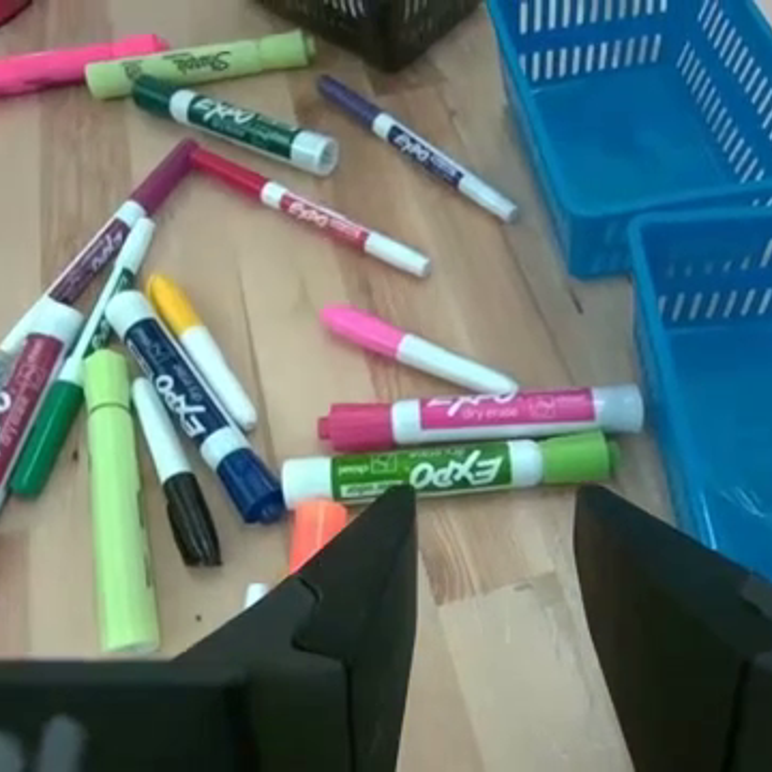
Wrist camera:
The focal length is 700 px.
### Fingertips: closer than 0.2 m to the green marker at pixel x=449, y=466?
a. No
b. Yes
b.

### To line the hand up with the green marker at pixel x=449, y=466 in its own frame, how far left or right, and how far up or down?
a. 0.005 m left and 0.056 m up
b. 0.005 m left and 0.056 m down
b.

